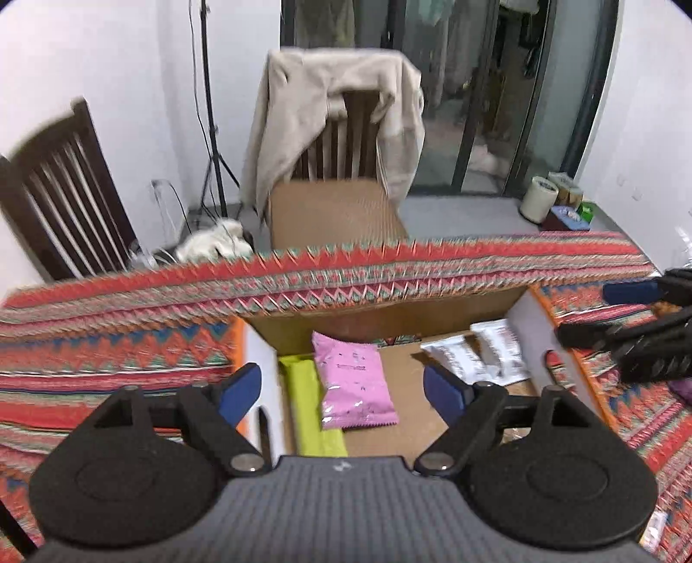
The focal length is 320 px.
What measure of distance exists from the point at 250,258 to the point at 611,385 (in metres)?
0.537

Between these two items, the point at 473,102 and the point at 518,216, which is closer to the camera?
the point at 473,102

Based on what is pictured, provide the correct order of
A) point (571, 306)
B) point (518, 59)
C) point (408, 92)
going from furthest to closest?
point (518, 59) > point (408, 92) > point (571, 306)

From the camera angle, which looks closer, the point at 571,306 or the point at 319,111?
the point at 571,306

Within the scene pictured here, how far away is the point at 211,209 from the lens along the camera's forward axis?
155.7cm

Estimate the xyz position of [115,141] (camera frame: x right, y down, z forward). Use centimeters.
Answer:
(-77.0, -49.7, 80.2)

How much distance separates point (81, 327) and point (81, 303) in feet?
0.162

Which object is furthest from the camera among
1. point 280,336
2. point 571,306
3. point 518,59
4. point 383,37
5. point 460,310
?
point 518,59

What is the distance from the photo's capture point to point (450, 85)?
157.5cm

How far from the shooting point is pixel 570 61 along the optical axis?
138.6 centimetres

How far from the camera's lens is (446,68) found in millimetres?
1495

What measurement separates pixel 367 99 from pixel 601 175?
2.243 meters

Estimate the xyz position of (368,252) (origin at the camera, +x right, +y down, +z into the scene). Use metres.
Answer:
(0.035, -0.052, 0.460)

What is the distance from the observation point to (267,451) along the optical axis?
23.3cm

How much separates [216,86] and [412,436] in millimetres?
1609

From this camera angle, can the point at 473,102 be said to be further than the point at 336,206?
Yes

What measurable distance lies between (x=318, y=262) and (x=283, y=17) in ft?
4.731

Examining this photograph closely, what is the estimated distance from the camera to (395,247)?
46.9cm

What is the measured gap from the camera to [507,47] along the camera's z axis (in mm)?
1546

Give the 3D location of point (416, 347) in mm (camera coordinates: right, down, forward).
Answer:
(81, 65, 352)

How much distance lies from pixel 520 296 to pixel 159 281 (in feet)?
1.549

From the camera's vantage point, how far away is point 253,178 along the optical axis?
1016mm

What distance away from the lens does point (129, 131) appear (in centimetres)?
90.0
